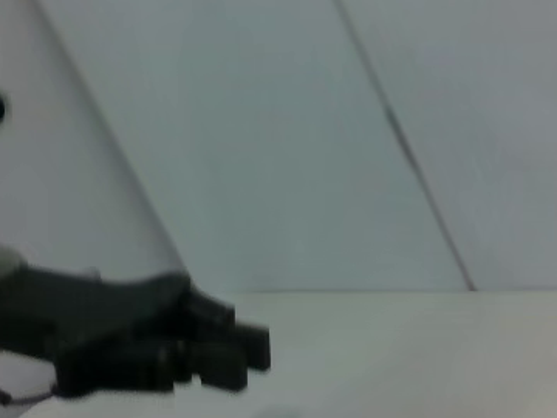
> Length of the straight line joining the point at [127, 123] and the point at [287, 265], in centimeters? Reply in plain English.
The straight-line distance between the point at [127, 123] and the point at [287, 265] is 21.6 cm.
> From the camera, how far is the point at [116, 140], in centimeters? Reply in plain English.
The camera is separated from the point at [116, 140] by 96.3 cm.
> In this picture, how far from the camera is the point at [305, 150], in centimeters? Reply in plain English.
The point at [305, 150] sits 80.0 cm from the camera.
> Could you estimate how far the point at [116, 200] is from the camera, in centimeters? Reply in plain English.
The point at [116, 200] lies at roughly 96.8 cm from the camera.
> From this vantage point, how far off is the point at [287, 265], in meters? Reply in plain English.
Relative to the camera, the point at [287, 265] sits at a depth of 0.893 m.
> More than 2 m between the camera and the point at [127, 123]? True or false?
false
